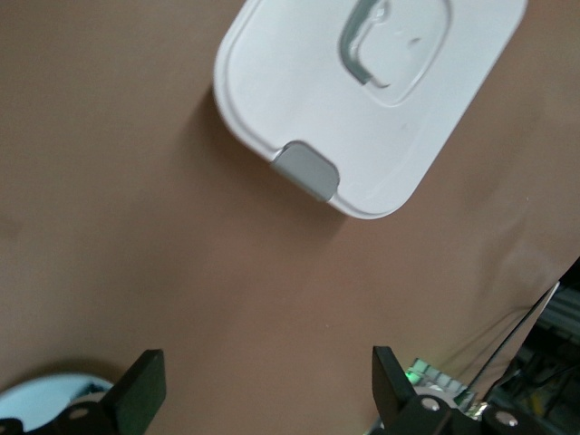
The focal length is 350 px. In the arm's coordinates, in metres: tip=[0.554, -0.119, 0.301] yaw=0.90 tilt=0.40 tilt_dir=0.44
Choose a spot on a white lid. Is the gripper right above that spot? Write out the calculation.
White lid: pixel (349, 92)
Spot straight below the gripper: (198, 214)
Error right in the picture ≈ 0.131 m
Error up in the picture ≈ 0.133 m
Picture right, in the arm's axes = (cos(yaw), sin(yaw)) = (cos(0.90), sin(0.90)) = (0.622, 0.783)
Picture up, in the arm's axes = (-sin(yaw), cos(yaw)) = (-0.783, 0.622)
Move = error right · picture right + error up · picture up = 0.131 · (0.622, 0.783) + 0.133 · (-0.783, 0.622) = (-0.023, 0.185) m
Target = tip + move = (0.554, -0.119) + (-0.023, 0.185) = (0.531, 0.066) m
Length of the move = √((-0.023)² + 0.185²) = 0.186 m
Lined up (within 0.02 m)? 0.186 ≥ 0.02, so no
